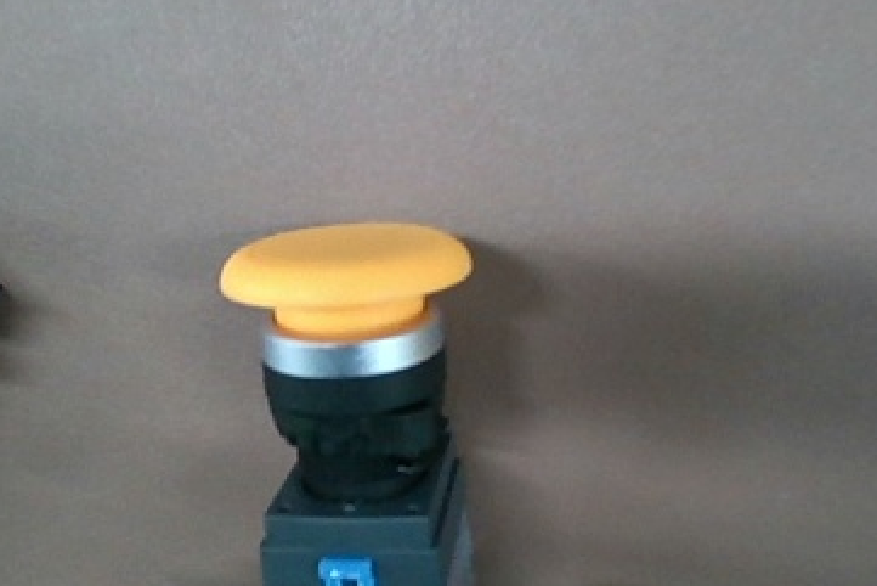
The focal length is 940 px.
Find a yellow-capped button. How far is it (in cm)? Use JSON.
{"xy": [338, 283], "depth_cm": 13.9}
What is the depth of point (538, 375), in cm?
17.0
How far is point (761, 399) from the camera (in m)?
0.17
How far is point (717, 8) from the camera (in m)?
0.15
